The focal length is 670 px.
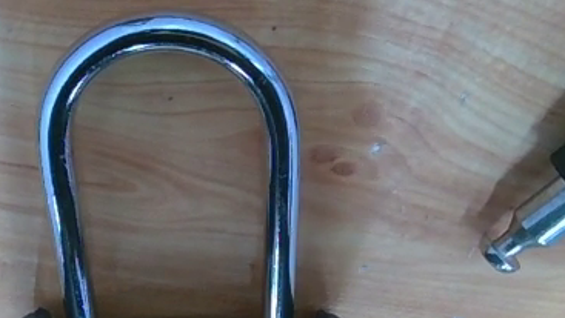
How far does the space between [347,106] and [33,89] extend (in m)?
0.06

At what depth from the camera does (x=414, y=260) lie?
14.3 cm

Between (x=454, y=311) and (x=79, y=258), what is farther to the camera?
(x=454, y=311)

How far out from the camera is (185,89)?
0.390 ft

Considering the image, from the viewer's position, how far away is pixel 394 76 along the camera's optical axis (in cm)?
12.2

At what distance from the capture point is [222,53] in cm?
11.4

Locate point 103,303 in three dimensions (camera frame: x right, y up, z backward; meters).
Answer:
(-0.039, -0.031, -0.140)

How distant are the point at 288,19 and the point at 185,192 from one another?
1.49 inches

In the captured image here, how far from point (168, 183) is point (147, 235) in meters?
0.01

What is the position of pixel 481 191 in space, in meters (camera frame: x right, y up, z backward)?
(0.038, -0.007, -0.136)

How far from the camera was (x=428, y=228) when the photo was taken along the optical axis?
139 millimetres

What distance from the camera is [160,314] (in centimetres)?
14.3

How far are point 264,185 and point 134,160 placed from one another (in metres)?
0.03

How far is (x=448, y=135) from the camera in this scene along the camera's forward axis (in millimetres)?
129

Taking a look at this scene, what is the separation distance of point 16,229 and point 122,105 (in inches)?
1.41

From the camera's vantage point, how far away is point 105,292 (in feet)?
0.46

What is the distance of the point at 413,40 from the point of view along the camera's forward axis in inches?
4.71

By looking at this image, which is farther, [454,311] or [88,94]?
[454,311]

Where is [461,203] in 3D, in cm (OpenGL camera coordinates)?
(3.4, -0.9, -13.7)

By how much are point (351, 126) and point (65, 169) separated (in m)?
0.05
